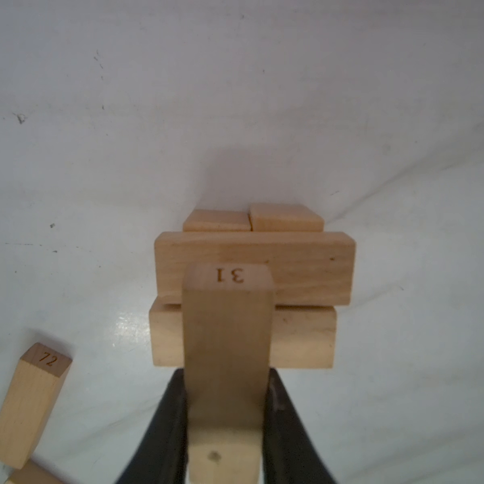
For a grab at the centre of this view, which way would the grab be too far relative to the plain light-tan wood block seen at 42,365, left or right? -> right
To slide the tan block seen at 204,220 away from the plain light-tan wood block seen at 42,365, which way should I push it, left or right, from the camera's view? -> right
